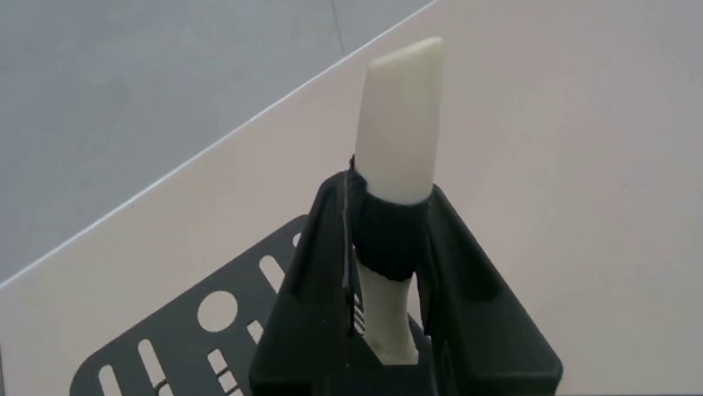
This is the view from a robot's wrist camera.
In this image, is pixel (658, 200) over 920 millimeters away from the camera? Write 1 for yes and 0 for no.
0
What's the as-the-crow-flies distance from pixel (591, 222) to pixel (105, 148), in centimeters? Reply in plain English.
distance from pixel (591, 222) to pixel (105, 148) is roughly 60 centimeters
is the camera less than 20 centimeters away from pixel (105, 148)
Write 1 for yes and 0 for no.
0
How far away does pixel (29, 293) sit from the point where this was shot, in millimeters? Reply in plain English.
Seen from the camera, pixel (29, 293) lies at a depth of 478 millimeters.
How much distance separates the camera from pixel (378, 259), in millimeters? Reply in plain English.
Pixel (378, 259) lies at roughly 93 millimeters from the camera.
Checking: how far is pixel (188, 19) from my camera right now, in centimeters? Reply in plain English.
The distance between the lens and pixel (188, 19) is 48 centimeters.
